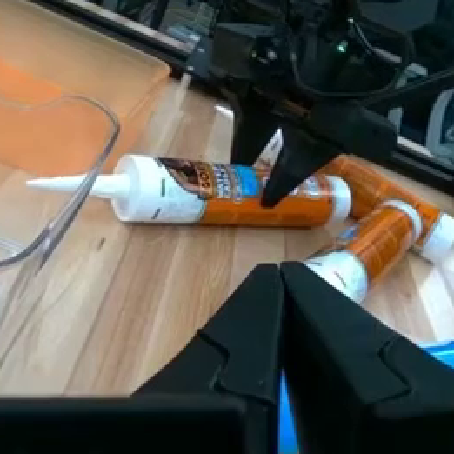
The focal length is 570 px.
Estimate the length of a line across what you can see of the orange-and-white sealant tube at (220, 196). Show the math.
Physical size ≈ 4.8 cm
Endpoints: (220, 223), (222, 164)
Size in pixels = √((222 − 220)² + (223 − 164)²) = 59 px
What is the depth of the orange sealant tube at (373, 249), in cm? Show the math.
Physical size ≈ 4.8 cm
Endpoints: (350, 228), (392, 266)
Size in pixels = √((392 − 350)² + (266 − 228)²) = 57 px
Depth = focal length × physical size / size in pixels = 570 × 4.8 / 57 = 48.0 cm
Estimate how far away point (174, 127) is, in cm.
61.9
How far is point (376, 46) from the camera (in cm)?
40.6
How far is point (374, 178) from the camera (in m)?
0.590
